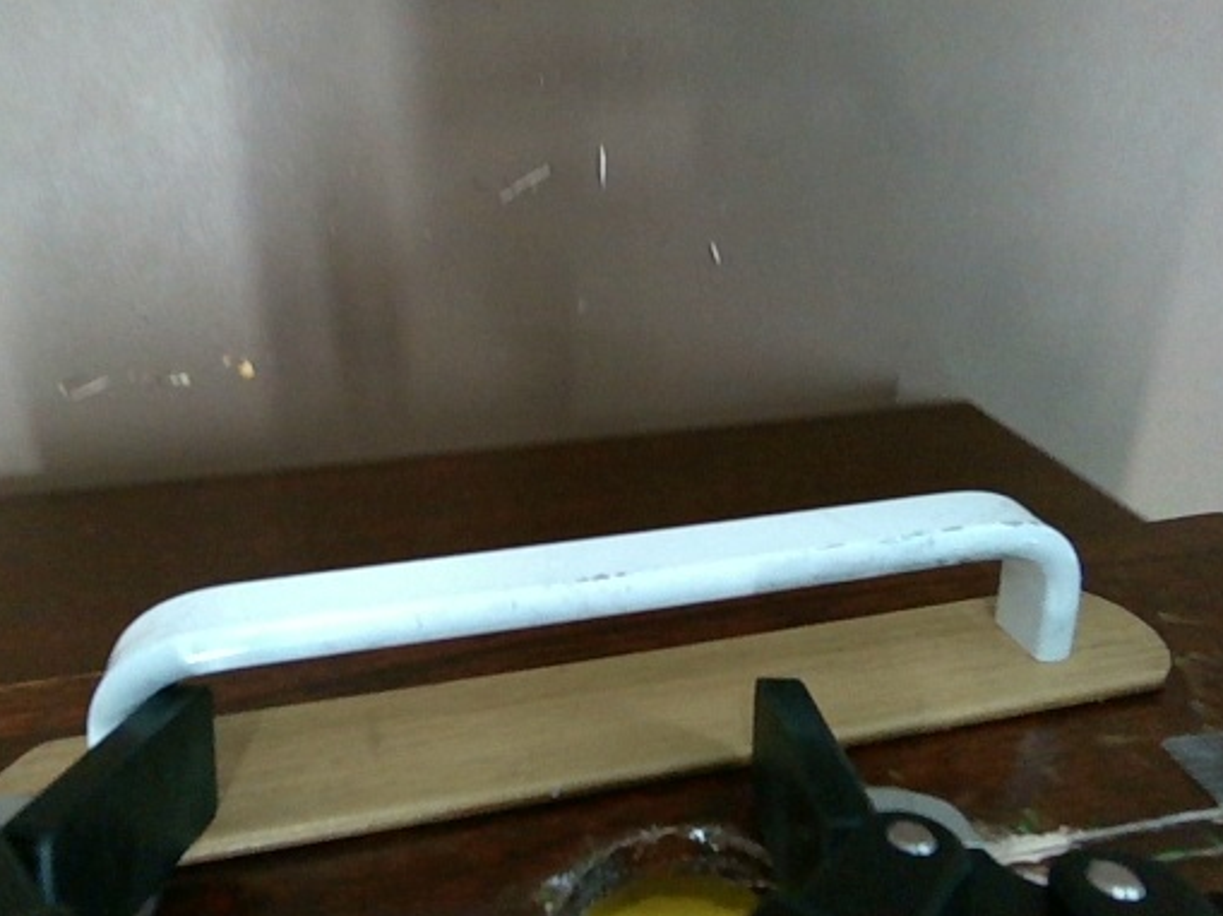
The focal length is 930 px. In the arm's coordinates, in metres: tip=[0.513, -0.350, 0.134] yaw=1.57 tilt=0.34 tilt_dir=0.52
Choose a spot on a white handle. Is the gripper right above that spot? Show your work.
White handle: pixel (342, 611)
Going straight down, the gripper lands at: (480, 704)
Gap right in the image ≈ -0.021 m
Gap up in the image ≈ 0.031 m
Image right, in the arm's axes = (cos(yaw), sin(yaw)) = (cos(1.57), sin(1.57)) = (0.001, 1.000)
Image up, in the arm's axes = (-sin(yaw), cos(yaw)) = (-1.000, 0.001)
Move = gap right × image right + gap up × image up = -0.021 × (0.001, 1.000) + 0.031 × (-1.000, 0.001) = (-0.031, -0.021) m
New position = tip + move = (0.513, -0.350) + (-0.031, -0.021) = (0.482, -0.371) m
Length of the move = √((-0.031)² + (-0.021)²) = 0.037 m
Lined up (within 0.02 m)? 0.037 ≥ 0.02, so no
